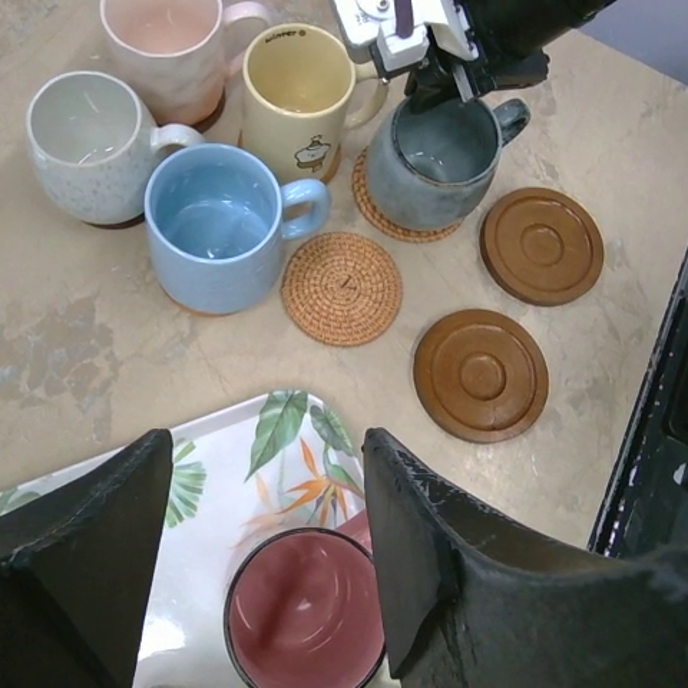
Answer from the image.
Q1. Seen from the wrist camera, if the gripper carried a box over to the off-white cup seen at (98, 144), which way would the gripper move, right or left?
A1. left

Q2. An instruction says 'move ___ from the off-white cup seen at (98, 144) to reach the light blue cup seen at (215, 204)' in the camera's view. Which word would make it wrong, right or left?
A2. left

Q3. Is the left half of the image free of the light blue cup seen at (215, 204)?
A3. no

